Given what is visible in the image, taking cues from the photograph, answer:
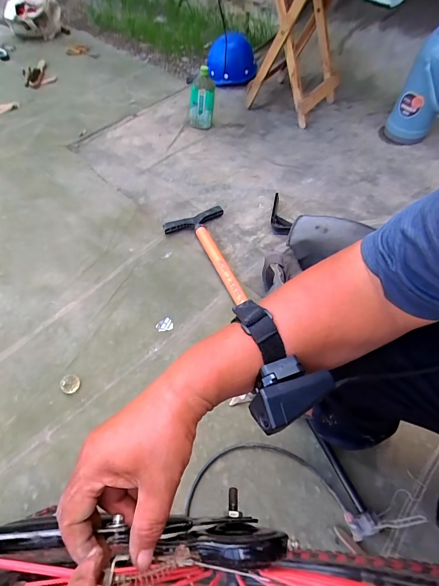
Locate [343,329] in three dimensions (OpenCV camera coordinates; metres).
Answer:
(0.107, 0.031, 0.276)

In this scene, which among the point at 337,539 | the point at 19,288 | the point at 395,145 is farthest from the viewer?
the point at 395,145

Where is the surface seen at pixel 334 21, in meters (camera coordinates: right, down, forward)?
(0.418, -0.991, 1.168)

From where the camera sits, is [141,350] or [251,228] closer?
[141,350]

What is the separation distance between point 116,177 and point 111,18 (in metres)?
1.697

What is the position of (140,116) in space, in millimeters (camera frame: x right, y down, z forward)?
(-346, -777, 1408)

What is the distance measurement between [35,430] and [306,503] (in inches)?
23.32

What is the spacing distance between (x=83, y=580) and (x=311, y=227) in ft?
2.330

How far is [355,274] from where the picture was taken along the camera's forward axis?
0.276 metres

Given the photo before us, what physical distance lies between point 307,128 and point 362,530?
131.5 centimetres

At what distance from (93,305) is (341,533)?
771 mm

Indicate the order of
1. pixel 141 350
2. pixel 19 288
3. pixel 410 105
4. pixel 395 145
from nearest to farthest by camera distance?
1. pixel 141 350
2. pixel 19 288
3. pixel 410 105
4. pixel 395 145

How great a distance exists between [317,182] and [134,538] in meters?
1.178

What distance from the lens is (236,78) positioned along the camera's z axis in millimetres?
1593

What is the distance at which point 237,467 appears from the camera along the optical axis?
2.180 feet

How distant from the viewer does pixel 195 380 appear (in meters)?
0.262

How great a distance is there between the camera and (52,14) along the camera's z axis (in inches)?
72.02

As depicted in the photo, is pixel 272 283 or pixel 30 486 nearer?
pixel 30 486

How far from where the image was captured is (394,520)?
0.613 meters

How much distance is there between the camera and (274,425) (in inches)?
9.41

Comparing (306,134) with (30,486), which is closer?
(30,486)

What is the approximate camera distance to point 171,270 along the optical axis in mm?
1004

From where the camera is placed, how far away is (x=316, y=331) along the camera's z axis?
0.894 ft
